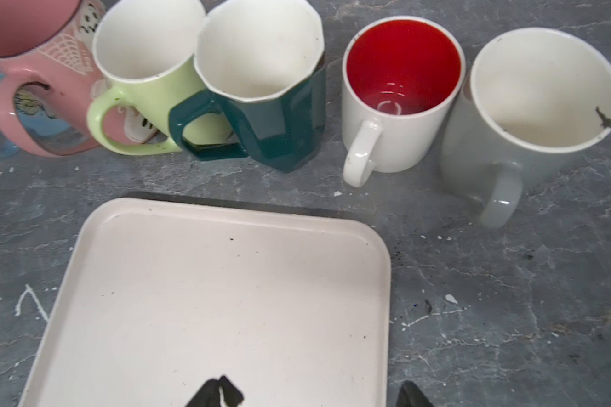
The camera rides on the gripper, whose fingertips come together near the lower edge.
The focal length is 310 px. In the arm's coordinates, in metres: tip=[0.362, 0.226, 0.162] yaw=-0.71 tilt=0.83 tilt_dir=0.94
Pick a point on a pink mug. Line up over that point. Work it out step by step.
Pink mug: at (45, 51)
Going straight down, the gripper lands at: (324, 363)
Gap right in the image ~ -0.173 m
Gap up in the image ~ 0.184 m
Image right, in the arm's axes = (cos(yaw), sin(yaw)) = (cos(-0.71), sin(-0.71)) = (0.758, -0.652)
Image up, in the arm's axes = (-sin(yaw), cos(yaw)) = (0.652, 0.758)
Move = gap right * image right + gap up * image up = -0.173 * (0.758, -0.652) + 0.184 * (0.652, 0.758) = (-0.011, 0.252) m
Target = tip + move = (0.362, 0.226) + (-0.011, 0.252) = (0.351, 0.478) m
Length of the move = sqrt((-0.011)**2 + 0.252**2) = 0.252 m
Lined up before the move (within 0.02 m)? 0.252 >= 0.02, so no
